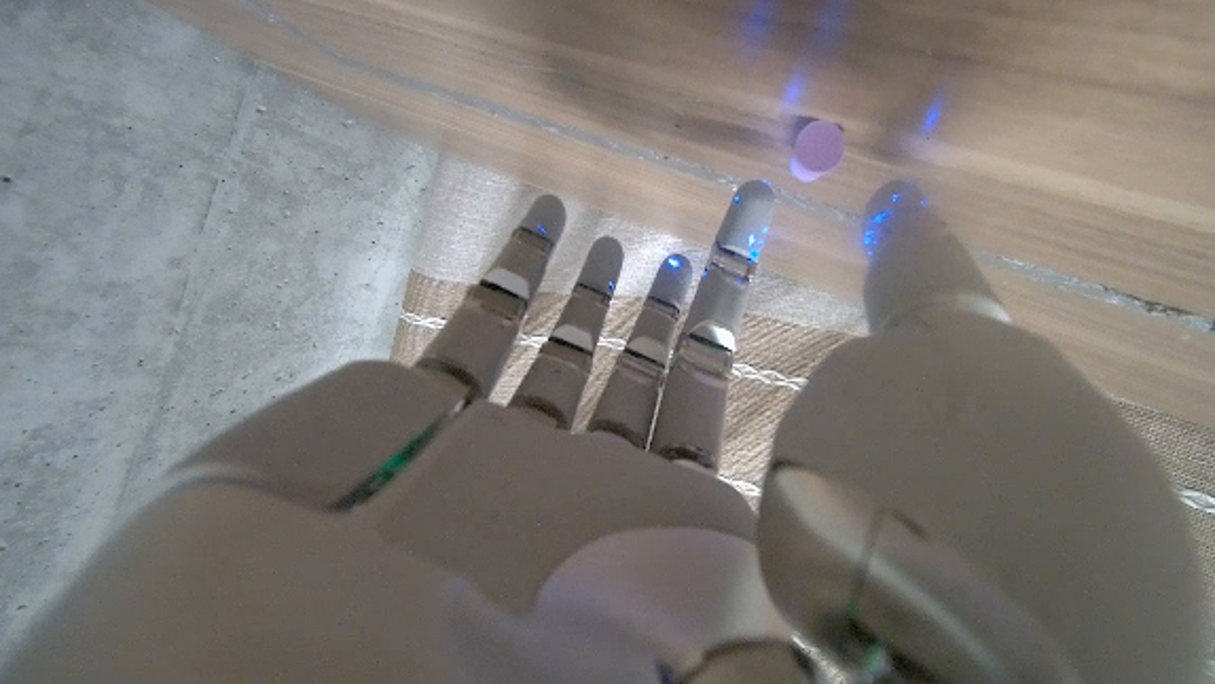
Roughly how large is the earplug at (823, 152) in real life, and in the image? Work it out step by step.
Actual size ≈ 1.5 cm
Edges: (792, 146), (844, 156)
Size in the image = sqrt((844 - 792)^2 + (156 - 146)^2) = 53 px
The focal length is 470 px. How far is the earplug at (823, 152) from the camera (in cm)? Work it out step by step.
Distance = focal length * actual size / size in the image = 470 * 1.5 / 53 = 13.3 cm
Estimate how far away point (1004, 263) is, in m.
0.185
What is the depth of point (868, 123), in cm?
12.5
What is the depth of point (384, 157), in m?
0.560
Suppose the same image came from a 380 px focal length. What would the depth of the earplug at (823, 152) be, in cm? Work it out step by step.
Distance = focal length * actual size / size in the image = 380 * 1.5 / 53 = 10.8 cm
